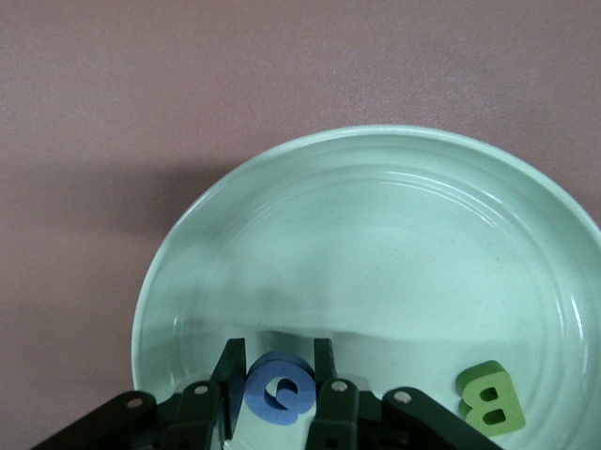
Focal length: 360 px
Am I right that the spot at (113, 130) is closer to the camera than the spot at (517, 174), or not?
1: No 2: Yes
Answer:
1: No
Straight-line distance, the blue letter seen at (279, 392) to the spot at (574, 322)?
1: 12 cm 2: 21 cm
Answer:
1: 12 cm
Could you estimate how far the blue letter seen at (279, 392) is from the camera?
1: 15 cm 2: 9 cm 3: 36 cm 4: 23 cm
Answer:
1: 15 cm
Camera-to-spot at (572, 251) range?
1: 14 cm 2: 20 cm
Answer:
1: 14 cm
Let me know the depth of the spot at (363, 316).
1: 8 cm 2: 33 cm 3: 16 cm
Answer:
3: 16 cm
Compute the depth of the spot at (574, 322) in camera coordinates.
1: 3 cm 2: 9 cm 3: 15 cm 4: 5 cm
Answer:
3: 15 cm
